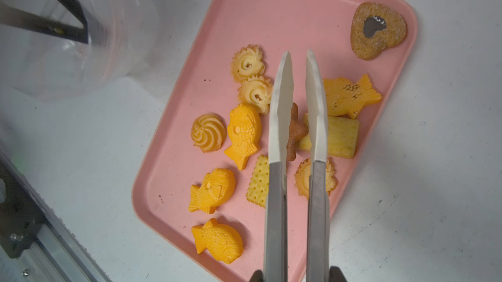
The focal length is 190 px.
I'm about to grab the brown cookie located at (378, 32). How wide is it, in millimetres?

About 50 mm across.

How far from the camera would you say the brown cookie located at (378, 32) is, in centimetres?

Roughly 19.1 cm.

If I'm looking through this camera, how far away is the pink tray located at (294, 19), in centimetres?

22.1 cm or so.

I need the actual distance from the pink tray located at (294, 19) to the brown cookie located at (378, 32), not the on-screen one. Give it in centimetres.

Just about 9.1 cm.

